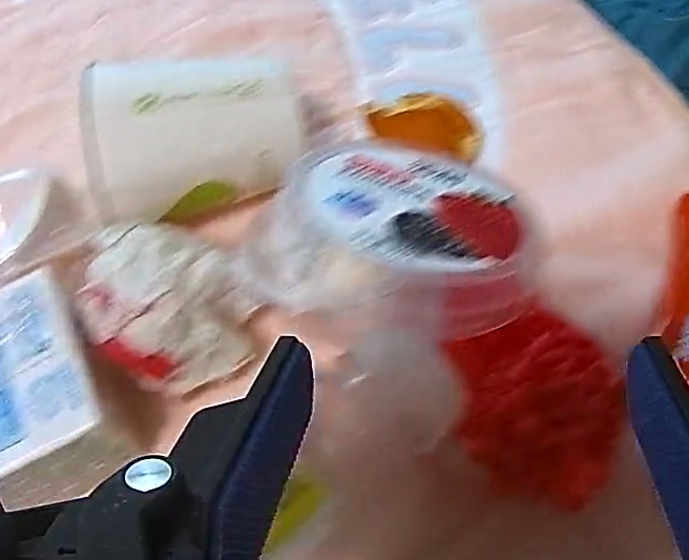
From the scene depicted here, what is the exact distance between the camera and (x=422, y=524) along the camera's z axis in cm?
19.8

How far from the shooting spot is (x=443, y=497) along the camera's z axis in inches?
7.96

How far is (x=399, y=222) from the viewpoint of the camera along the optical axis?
200 mm

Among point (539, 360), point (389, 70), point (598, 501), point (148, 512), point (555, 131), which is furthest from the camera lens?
point (389, 70)

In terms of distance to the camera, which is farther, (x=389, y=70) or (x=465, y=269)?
(x=389, y=70)

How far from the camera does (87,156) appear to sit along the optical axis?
0.707 ft

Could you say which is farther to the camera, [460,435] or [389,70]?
[389,70]

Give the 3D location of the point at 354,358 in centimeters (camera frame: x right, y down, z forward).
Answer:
(0.3, 2.3, 18.8)

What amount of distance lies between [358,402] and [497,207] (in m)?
0.085

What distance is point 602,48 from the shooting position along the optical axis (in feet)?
1.017

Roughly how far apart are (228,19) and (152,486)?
0.316 meters

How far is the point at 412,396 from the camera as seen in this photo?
181mm

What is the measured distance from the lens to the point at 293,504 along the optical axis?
0.510 feet

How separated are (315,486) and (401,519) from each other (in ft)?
0.180

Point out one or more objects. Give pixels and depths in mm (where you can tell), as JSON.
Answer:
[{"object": "paper cup", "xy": [194, 128], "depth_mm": 226}, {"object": "crumpled wrapper", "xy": [168, 307], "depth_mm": 195}, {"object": "clear lidded tub", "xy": [404, 228]}]

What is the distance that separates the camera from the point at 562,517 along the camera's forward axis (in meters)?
0.194

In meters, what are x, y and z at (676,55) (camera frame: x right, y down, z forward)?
(0.436, -0.293, 0.736)

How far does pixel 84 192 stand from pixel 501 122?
197 millimetres
